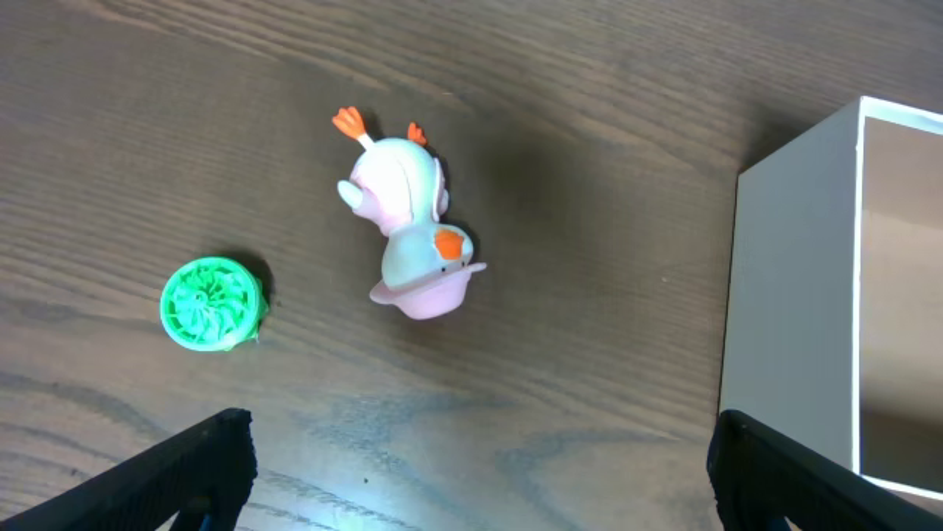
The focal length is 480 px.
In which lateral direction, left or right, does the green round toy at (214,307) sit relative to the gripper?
Left.
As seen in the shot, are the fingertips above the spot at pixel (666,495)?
Yes.
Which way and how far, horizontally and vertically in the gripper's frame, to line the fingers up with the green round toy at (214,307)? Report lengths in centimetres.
14.0 centimetres to the left / 6.1 centimetres down.
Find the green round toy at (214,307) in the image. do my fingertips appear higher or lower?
Lower.
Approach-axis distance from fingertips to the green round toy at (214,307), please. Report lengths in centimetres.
15.0 centimetres.
